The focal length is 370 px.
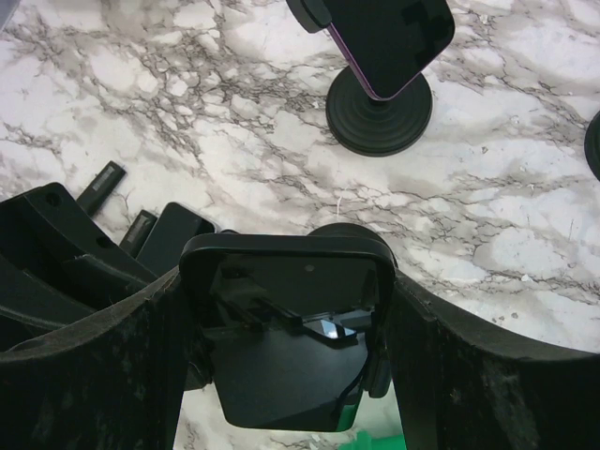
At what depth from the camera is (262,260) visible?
0.118 meters

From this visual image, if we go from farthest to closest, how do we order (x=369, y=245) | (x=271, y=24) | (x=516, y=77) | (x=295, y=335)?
(x=271, y=24)
(x=516, y=77)
(x=295, y=335)
(x=369, y=245)

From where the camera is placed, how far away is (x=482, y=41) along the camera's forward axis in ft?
1.294

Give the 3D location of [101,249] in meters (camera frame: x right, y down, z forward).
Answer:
(-0.101, 0.011, 0.183)

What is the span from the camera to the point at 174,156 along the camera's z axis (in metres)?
0.431

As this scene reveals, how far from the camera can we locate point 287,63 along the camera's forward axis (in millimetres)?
427

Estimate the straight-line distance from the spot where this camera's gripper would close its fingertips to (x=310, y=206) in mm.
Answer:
250

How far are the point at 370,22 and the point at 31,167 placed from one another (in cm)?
46.5

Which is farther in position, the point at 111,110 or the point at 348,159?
the point at 111,110

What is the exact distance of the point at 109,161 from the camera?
0.444 m

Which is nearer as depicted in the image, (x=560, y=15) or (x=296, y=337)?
(x=296, y=337)

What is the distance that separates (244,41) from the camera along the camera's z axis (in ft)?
1.448

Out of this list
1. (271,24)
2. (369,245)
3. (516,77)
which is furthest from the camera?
(271,24)

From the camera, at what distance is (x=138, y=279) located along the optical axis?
0.180 meters

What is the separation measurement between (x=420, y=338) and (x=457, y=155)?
1.075 ft

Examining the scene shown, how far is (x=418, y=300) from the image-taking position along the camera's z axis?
4.06 inches

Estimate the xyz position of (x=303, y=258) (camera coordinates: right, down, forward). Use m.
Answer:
(0.000, 0.010, 0.117)

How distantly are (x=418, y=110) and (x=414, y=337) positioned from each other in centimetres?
32.9

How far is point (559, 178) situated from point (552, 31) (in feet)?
0.530

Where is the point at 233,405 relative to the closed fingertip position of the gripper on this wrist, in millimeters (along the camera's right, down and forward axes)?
(-26, 62, 19)

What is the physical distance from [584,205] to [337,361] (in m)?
0.336

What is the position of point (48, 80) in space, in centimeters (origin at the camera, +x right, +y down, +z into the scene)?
(-33.7, -19.6, 48.1)

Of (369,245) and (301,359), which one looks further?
(301,359)

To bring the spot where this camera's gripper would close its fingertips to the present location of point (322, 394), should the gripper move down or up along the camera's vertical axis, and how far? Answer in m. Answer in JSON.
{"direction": "down", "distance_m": 0.054}

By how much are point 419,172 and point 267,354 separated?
291 millimetres

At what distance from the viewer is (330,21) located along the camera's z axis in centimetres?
19.4

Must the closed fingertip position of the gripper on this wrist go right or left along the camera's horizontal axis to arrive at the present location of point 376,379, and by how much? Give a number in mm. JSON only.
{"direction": "right", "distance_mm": 37}
